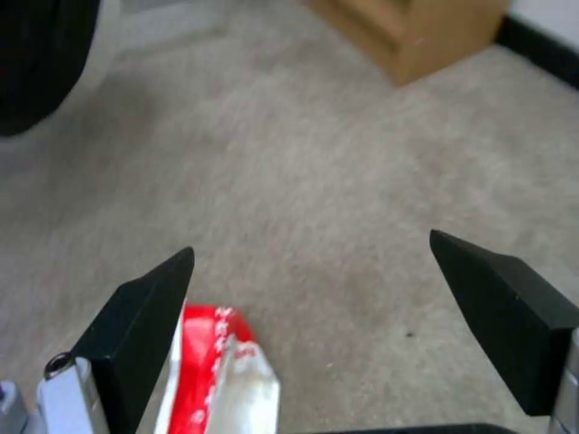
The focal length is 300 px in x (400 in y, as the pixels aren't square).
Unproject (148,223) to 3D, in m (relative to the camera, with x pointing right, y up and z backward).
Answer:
(-0.167, -0.009, -0.352)

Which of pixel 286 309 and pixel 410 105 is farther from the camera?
pixel 410 105

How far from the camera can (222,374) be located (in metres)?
0.234

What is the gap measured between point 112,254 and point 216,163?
0.154 metres

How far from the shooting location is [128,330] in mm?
79

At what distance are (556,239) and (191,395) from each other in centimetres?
45.4

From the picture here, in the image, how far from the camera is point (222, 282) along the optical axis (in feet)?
1.046

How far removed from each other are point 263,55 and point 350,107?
0.631 feet

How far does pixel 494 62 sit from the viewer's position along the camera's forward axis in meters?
0.616

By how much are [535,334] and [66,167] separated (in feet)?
1.582

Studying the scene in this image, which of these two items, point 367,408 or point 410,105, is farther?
point 410,105

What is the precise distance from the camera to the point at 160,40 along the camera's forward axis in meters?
0.576

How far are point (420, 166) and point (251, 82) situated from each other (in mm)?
297

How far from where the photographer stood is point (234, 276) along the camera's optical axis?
32.3 centimetres

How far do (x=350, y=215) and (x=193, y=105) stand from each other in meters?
0.283

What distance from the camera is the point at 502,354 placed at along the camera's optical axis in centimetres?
8.9

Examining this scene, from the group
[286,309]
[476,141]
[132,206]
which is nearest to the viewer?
[286,309]

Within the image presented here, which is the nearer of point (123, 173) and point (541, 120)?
point (123, 173)

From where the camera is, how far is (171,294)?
0.105 meters

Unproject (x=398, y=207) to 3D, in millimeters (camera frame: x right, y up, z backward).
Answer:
(143, 6, -391)

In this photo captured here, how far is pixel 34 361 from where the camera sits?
267mm

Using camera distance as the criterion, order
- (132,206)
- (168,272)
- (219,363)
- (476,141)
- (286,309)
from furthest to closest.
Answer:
(476,141) → (132,206) → (286,309) → (219,363) → (168,272)

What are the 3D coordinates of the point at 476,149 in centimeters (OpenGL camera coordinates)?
(29.4, 7.6, -46.4)
